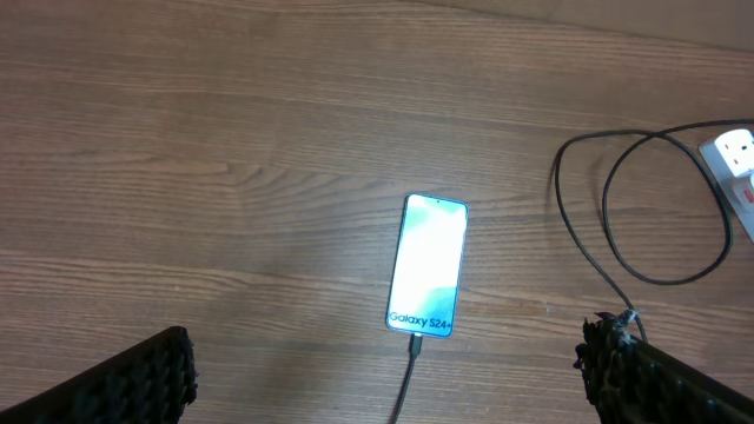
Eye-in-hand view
To pick up the phone @ (422, 300), how wide is it across? A rough figure will do.

76 millimetres

I'm curious how long the phone @ (422, 300) is. A rough figure will do.

156 millimetres

